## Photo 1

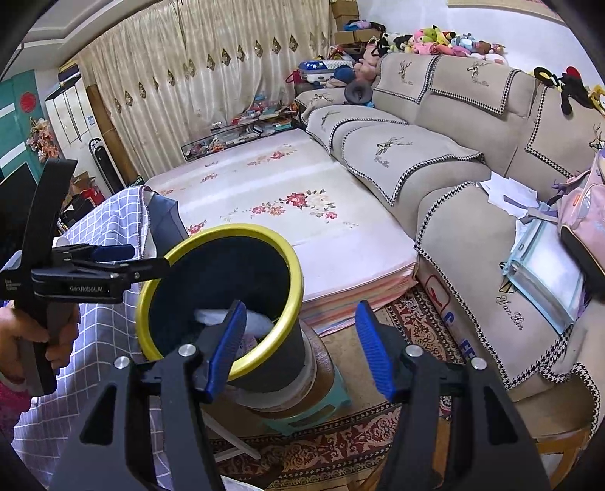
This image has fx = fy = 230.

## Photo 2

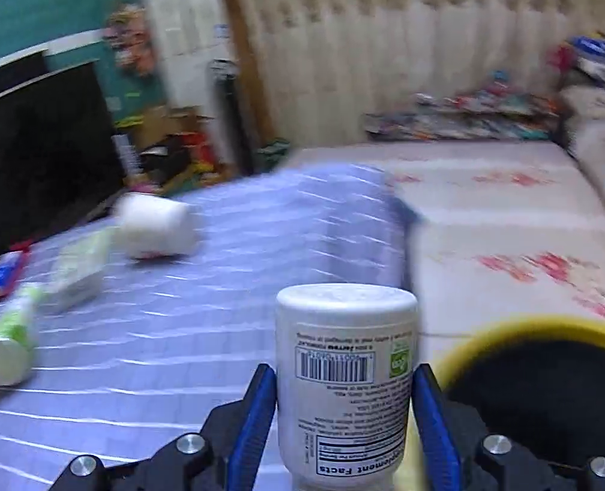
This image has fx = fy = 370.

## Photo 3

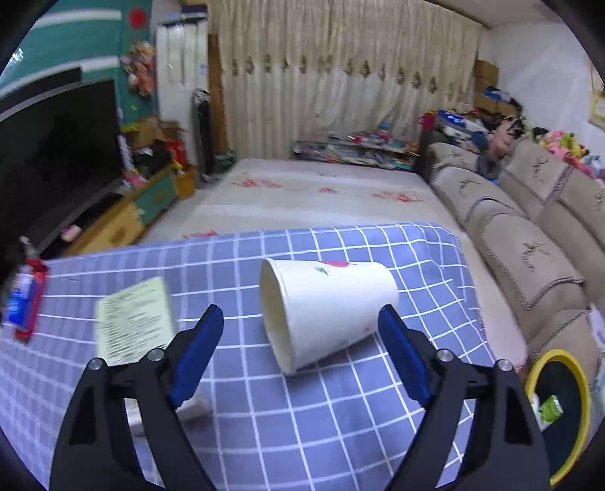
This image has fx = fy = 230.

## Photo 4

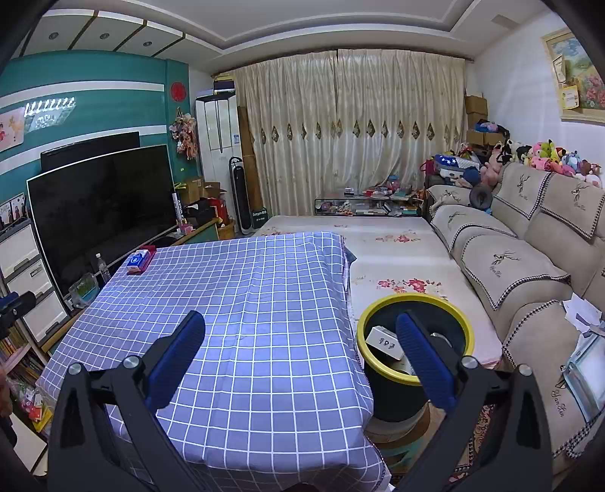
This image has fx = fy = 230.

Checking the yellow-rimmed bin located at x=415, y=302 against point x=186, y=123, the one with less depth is the yellow-rimmed bin located at x=415, y=302.
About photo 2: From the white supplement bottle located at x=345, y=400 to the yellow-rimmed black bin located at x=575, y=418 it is 302 mm.
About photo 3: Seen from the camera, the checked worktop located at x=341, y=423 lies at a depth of 117 mm.
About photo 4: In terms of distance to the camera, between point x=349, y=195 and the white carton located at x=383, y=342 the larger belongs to point x=349, y=195.
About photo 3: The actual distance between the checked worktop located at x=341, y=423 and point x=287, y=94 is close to 2609 mm.
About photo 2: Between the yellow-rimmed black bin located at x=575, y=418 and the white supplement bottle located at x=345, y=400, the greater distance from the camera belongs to the yellow-rimmed black bin.
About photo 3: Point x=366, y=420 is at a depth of 117 mm.
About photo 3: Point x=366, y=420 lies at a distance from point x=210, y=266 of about 183 mm.
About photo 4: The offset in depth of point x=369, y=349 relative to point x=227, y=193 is -2209 mm.
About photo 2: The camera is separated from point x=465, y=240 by 1192 mm.
